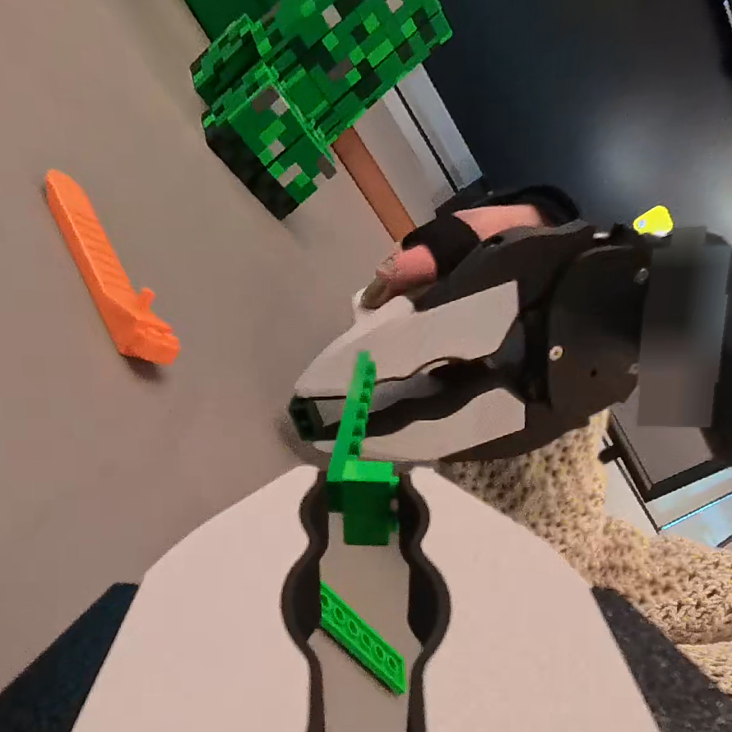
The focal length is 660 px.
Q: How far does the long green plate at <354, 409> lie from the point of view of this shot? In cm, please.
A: About 16.0 cm.
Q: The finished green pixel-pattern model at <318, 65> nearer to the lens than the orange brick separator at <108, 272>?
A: No.
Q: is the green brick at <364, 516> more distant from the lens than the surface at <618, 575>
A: No.
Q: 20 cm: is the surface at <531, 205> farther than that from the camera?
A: Yes.
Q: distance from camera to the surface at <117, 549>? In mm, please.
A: The surface at <117, 549> sits about 155 mm away.
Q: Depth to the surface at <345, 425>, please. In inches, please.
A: I'd say 6.0 in.
